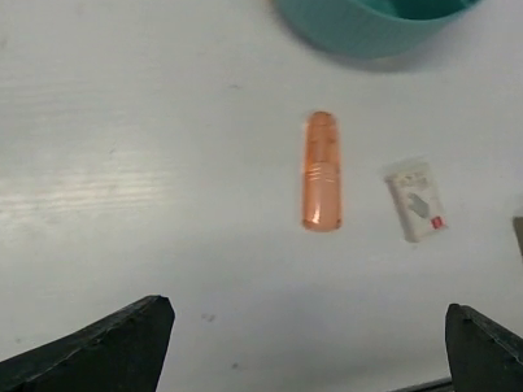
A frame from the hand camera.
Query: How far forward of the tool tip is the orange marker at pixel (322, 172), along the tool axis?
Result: About 19.4 centimeters
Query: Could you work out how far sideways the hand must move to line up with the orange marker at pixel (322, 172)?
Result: 0.2 centimeters to the right
